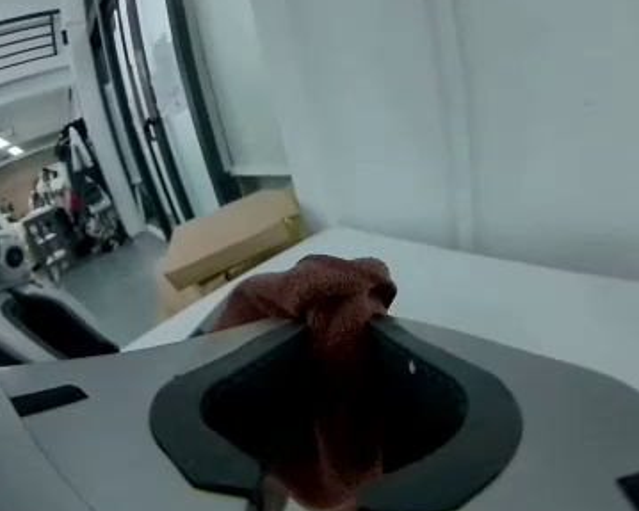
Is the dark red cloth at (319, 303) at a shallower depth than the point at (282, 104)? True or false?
True

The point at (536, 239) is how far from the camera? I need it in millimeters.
The camera is 340 mm from the point at (536, 239).

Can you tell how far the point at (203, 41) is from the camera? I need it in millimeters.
It's roughly 1019 mm from the lens.

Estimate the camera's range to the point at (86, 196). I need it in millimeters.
Estimated at 2519 mm.

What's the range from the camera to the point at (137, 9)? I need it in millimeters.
The depth is 1215 mm.

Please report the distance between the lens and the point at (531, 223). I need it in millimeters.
Estimated at 334 mm.

